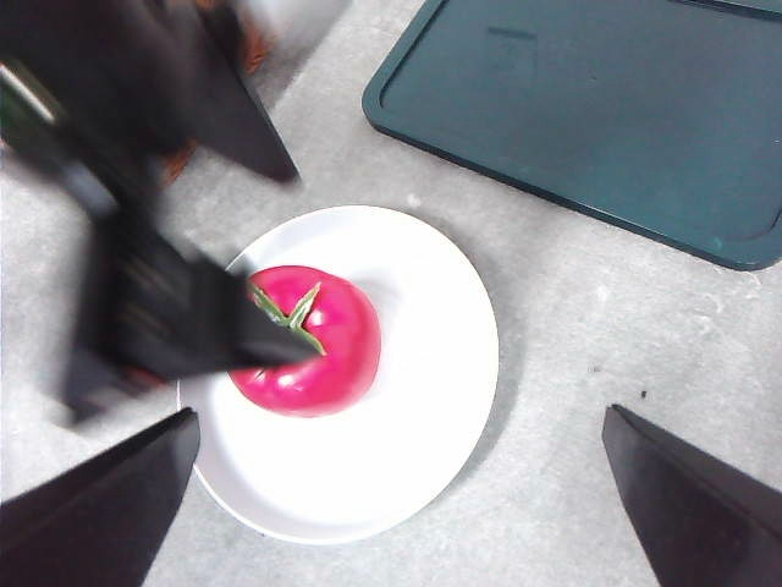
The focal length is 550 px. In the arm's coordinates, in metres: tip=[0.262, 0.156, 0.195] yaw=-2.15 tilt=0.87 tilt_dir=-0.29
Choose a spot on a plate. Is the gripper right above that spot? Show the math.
Plate: pixel (330, 479)
Where the gripper would land: (510, 499)
Offset right in the image ≈ -0.093 m
Offset up in the image ≈ 0.010 m
Image right, in the arm's axes = (cos(yaw), sin(yaw)) = (cos(-2.15), sin(-2.15)) = (-0.547, -0.837)
Image up, in the arm's axes = (-sin(yaw), cos(yaw)) = (0.837, -0.547)
Move = offset right * image right + offset up * image up = -0.093 * (-0.547, -0.837) + 0.010 * (0.837, -0.547) = (0.059, 0.072) m
Target = tip + move = (0.262, 0.156) + (0.059, 0.072) = (0.321, 0.228) m
Length of the move = sqrt(0.059^2 + 0.072^2) = 0.093 m
Lined up (within 0.02 m)? 0.093 >= 0.02, so no
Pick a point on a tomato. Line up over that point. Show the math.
Tomato: pixel (321, 306)
Where the gripper would land: (510, 499)
Offset right in the image ≈ -0.072 m
Offset up in the image ≈ 0.079 m
Image right, in the arm's axes = (cos(yaw), sin(yaw)) = (cos(-2.15), sin(-2.15)) = (-0.547, -0.837)
Image up, in the arm's axes = (-sin(yaw), cos(yaw)) = (0.837, -0.547)
Move = offset right * image right + offset up * image up = -0.072 * (-0.547, -0.837) + 0.079 * (0.837, -0.547) = (0.106, 0.017) m
Target = tip + move = (0.262, 0.156) + (0.106, 0.017) = (0.368, 0.173) m
Length of the move = sqrt(0.106^2 + 0.017^2) = 0.107 m
Lined up already (within 0.02 m)? 0.107 >= 0.02, so no
